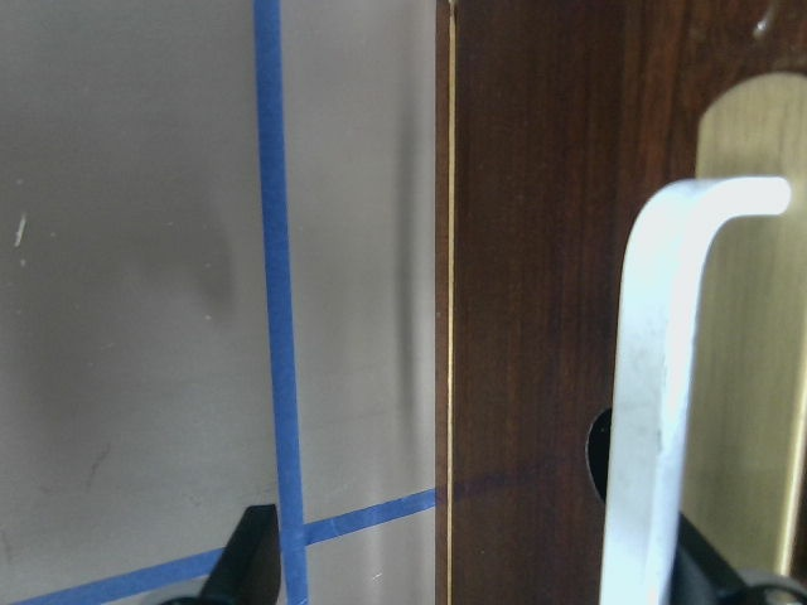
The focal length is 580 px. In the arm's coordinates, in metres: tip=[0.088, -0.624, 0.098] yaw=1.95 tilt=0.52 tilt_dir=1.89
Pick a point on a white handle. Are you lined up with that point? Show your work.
White handle: pixel (676, 227)
Spot straight below the gripper: (318, 411)
Gap right in the picture ≈ 0.019 m
Gap up in the picture ≈ 0.077 m
Picture right, in the arm's axes = (cos(yaw), sin(yaw)) = (cos(1.95), sin(1.95)) = (-0.370, 0.929)
Picture up, in the arm's axes = (-sin(yaw), cos(yaw)) = (-0.929, -0.370)
Move = gap right × picture right + gap up × picture up = 0.019 × (-0.370, 0.929) + 0.077 × (-0.929, -0.370) = (-0.079, -0.011) m
Target = tip + move = (0.088, -0.624) + (-0.079, -0.011) = (0.009, -0.635) m
Distance to move = √((-0.079)² + (-0.011)²) = 0.080 m
Lined up (within 0.02 m)? 0.080 ≥ 0.02, so no
